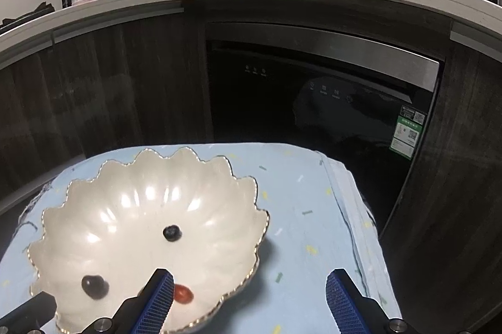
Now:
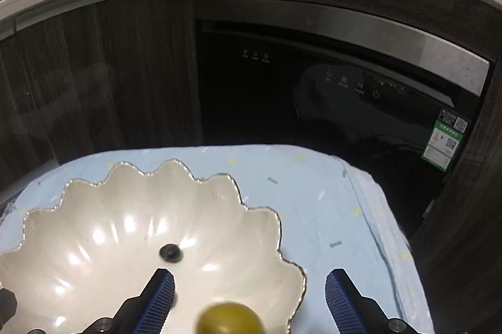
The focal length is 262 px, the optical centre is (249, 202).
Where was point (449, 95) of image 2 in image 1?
[407, 94]
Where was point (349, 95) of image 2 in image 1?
[329, 101]
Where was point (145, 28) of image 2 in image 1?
[164, 46]
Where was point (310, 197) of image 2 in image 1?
[292, 180]
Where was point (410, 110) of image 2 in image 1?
[377, 110]
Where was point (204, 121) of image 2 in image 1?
[215, 129]
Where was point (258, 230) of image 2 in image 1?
[242, 193]
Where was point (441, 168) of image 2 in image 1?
[406, 157]
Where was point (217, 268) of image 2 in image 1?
[213, 223]
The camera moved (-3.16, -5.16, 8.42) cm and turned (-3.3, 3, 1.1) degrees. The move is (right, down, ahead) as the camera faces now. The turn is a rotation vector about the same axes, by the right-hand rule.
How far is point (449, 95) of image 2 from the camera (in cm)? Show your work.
In image 1: (407, 94)
Lens distortion: too large to triangulate
Depth ≈ 24.0 cm
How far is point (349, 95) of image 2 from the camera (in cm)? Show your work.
In image 1: (329, 101)
Lens distortion: too large to triangulate
Depth ≈ 35.7 cm
